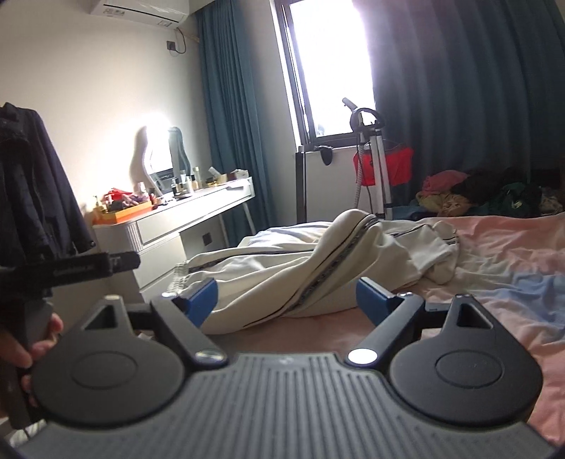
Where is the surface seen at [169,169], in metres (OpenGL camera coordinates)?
(-0.880, 0.375, -1.789)

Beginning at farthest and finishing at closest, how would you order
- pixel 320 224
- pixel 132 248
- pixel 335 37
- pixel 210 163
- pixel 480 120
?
pixel 210 163
pixel 335 37
pixel 480 120
pixel 132 248
pixel 320 224

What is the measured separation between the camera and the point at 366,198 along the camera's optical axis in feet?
5.105

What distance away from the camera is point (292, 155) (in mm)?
2071

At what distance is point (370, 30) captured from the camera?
1404 mm

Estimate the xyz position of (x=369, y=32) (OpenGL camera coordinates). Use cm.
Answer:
(56.2, 129.9, -141.3)

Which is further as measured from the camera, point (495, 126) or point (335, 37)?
point (335, 37)

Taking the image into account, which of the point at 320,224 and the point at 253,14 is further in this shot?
the point at 253,14

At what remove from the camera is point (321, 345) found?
0.363m

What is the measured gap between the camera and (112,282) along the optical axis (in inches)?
49.69

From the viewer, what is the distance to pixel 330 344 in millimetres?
362

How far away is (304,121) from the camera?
2021mm

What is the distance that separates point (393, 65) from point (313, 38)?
72.1 centimetres

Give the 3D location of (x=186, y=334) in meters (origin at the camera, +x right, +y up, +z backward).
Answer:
(-0.029, -0.033, -0.066)

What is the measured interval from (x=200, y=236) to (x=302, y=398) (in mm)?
2143

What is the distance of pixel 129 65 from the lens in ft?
4.539

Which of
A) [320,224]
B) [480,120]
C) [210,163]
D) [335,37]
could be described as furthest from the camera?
[210,163]

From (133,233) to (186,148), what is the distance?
3.456ft

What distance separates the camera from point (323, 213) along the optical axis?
2052mm

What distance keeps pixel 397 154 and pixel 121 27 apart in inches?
82.83

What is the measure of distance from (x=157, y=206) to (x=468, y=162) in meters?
1.969

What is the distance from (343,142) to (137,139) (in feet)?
4.939
